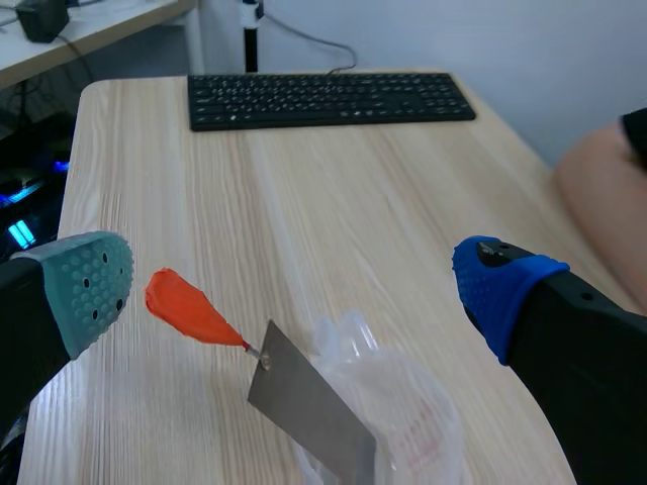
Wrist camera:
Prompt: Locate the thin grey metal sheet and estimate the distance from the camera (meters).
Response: (308,405), 0.21m

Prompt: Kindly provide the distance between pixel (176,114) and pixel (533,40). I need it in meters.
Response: 0.55m

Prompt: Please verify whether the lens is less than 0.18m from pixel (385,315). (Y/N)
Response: N

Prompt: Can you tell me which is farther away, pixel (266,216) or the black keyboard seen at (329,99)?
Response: the black keyboard seen at (329,99)

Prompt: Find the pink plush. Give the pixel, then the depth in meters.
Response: no pink plush in view

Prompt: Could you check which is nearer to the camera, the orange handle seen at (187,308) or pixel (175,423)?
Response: the orange handle seen at (187,308)

